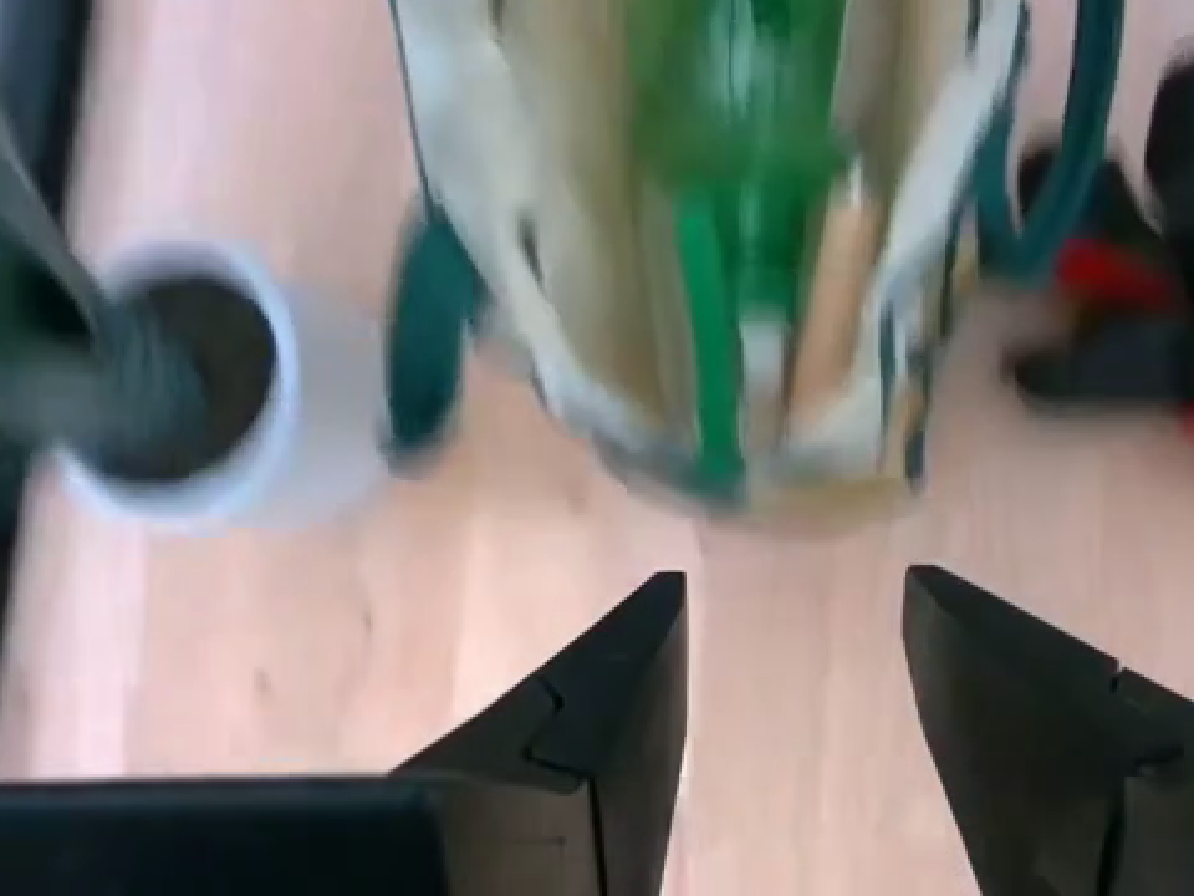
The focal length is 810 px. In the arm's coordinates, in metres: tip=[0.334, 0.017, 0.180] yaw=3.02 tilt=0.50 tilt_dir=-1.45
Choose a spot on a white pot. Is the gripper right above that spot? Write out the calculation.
White pot: at (284, 449)
Spot straight below the gripper: (811, 575)
Error right in the picture ~ -0.166 m
Error up in the picture ~ 0.041 m
Picture right, in the arm's axes = (cos(yaw), sin(yaw)) = (cos(3.02), sin(3.02)) = (-0.993, 0.121)
Picture up, in the arm's axes = (-sin(yaw), cos(yaw)) = (-0.121, -0.993)
Move = error right * picture right + error up * picture up = -0.166 * (-0.993, 0.121) + 0.041 * (-0.121, -0.993) = (0.160, -0.061) m
Target = tip + move = (0.334, 0.017) + (0.160, -0.061) = (0.494, -0.044) m
Length of the move = sqrt(0.160**2 + (-0.061)**2) = 0.171 m
Lined up (within 0.02 m)? 0.171 >= 0.02, so no
